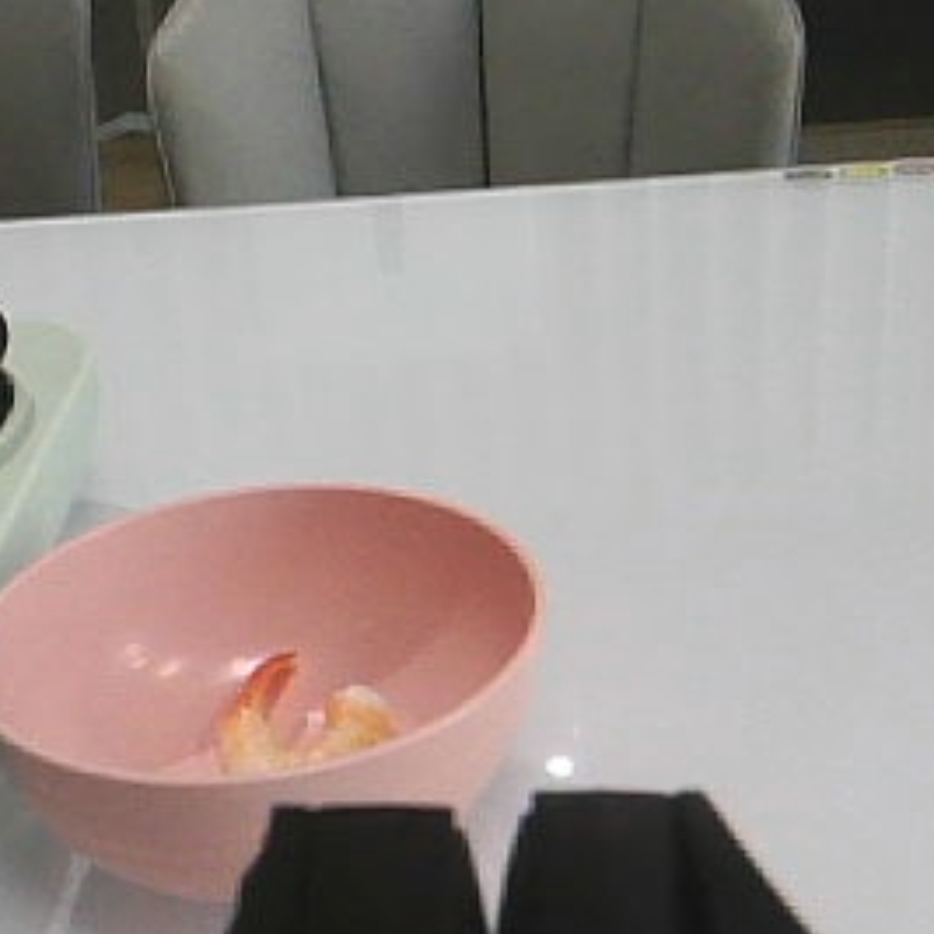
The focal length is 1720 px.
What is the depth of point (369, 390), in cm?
66.6
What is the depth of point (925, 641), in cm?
47.8
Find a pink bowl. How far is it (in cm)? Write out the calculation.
Pixel: (106, 659)
Edge pixels: (8, 771), (534, 572)
Size in pixels = sqrt((534 - 8)^2 + (771 - 572)^2) = 562 px
Actual size: about 12.8 cm
Depth = focal length * actual size / size in pixels = 1720 * 12.8 / 562 = 39.2 cm
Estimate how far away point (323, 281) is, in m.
0.784
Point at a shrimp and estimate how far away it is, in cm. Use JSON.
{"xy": [246, 732], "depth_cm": 43.1}
